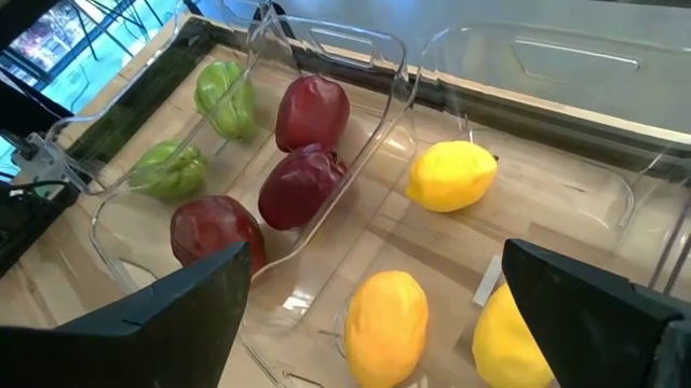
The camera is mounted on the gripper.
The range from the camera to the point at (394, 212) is 0.311 meters.
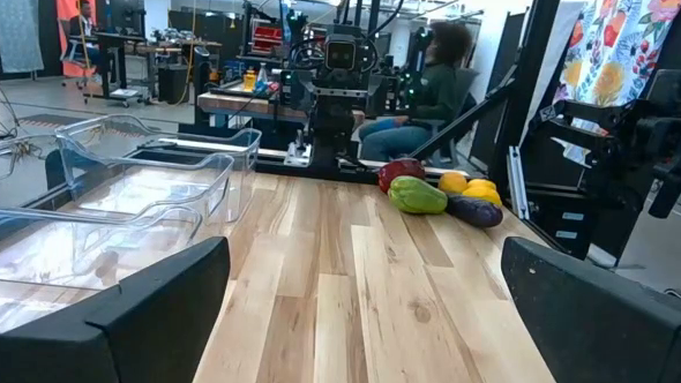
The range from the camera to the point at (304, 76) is 0.560 meters.
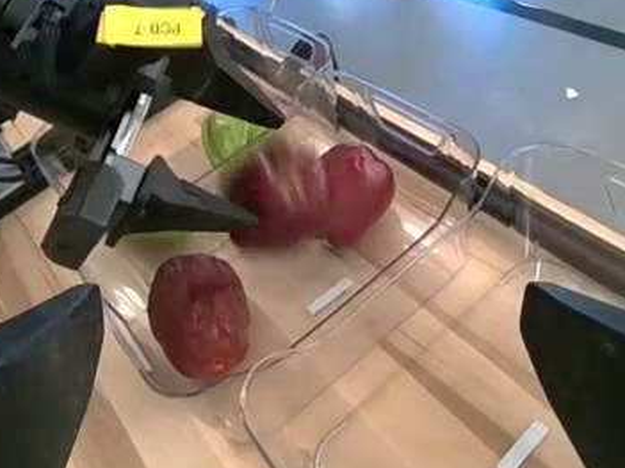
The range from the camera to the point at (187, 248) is 0.515 meters.
